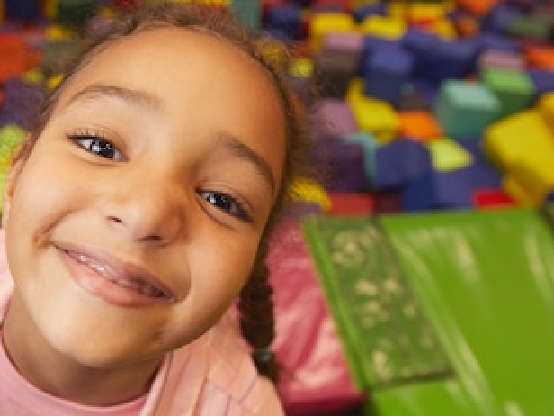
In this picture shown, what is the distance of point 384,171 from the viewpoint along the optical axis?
2.12 meters

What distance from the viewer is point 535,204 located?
2.10m

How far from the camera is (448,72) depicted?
2800mm

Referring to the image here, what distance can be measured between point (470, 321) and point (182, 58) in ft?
3.54

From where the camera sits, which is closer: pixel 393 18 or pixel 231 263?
pixel 231 263

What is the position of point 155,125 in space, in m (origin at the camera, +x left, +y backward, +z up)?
(0.12, -0.55, 0.08)

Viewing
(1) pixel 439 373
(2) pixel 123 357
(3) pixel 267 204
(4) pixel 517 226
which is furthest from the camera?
(4) pixel 517 226

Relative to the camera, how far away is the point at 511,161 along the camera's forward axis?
2.22 metres

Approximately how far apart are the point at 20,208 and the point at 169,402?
1.13 ft

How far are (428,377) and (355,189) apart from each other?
0.97 meters

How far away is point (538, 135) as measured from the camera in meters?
2.28

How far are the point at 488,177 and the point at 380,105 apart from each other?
0.55 meters

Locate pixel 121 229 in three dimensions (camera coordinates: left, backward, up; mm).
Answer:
(142, -493, -19)

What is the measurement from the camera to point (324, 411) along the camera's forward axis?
4.06 feet

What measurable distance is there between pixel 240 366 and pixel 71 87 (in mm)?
443

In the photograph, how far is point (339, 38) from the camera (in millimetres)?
2631

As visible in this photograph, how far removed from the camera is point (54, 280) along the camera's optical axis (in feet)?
1.63

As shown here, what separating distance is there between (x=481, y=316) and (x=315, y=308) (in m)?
0.39

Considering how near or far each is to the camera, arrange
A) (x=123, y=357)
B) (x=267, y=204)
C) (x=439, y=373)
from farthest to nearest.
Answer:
(x=439, y=373), (x=267, y=204), (x=123, y=357)

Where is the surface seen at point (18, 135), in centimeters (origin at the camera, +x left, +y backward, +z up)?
(79, -163, 22)

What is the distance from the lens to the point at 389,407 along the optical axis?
122 centimetres

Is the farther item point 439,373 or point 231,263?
point 439,373

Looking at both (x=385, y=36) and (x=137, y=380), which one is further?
(x=385, y=36)
